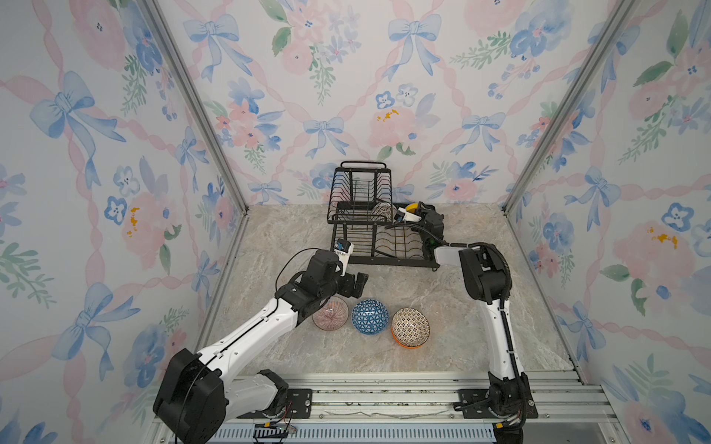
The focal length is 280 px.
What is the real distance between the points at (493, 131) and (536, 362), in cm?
77.5
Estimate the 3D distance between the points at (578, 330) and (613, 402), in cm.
19.6
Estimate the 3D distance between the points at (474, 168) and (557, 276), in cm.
49.6
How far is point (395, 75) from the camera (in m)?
0.857
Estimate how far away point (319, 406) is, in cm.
76.0
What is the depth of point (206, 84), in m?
0.862
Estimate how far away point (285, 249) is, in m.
1.091
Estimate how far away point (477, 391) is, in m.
0.770
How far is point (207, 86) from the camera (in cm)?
86.8
